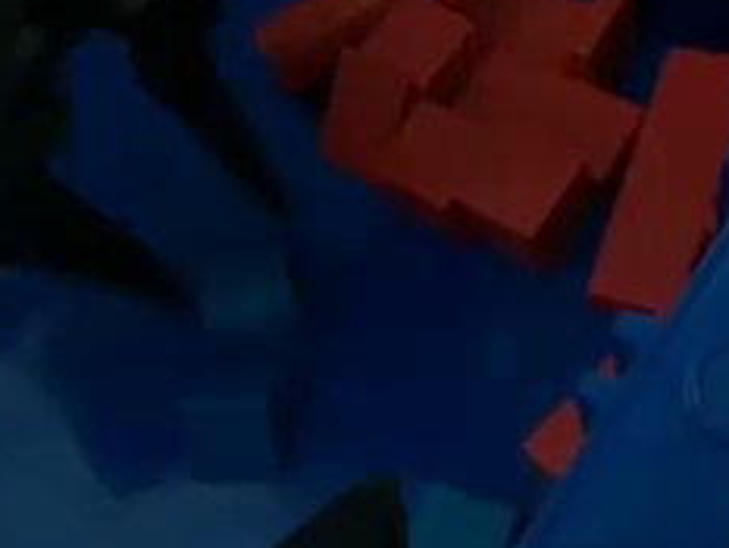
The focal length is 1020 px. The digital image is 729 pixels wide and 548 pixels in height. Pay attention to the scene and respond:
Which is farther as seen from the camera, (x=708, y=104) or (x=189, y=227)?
(x=189, y=227)

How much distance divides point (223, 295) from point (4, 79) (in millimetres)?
136

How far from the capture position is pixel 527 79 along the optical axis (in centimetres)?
33.2

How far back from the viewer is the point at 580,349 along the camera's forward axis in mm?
305

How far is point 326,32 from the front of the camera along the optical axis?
0.36 meters

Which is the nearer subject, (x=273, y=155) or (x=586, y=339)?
(x=586, y=339)

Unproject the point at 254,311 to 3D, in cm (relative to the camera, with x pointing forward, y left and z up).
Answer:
(33.9, 3.5, -1.3)

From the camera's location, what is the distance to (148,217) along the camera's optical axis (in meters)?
0.37

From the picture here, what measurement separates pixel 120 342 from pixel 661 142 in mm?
189

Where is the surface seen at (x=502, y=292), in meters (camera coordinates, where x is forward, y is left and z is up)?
(0.323, -0.044, -0.006)

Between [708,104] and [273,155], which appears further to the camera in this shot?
[273,155]

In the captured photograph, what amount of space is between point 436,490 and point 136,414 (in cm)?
10.5

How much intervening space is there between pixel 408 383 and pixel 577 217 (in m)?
0.07

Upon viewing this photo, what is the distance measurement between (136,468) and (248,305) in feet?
0.21

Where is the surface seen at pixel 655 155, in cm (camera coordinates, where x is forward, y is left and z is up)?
(30.4, -8.8, 3.6)

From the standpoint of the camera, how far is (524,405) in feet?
1.00

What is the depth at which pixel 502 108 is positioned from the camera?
33.2 cm

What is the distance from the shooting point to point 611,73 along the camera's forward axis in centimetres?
33.9

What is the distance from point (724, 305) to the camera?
0.09 metres

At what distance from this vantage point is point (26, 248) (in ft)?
0.98

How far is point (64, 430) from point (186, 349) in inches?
1.89
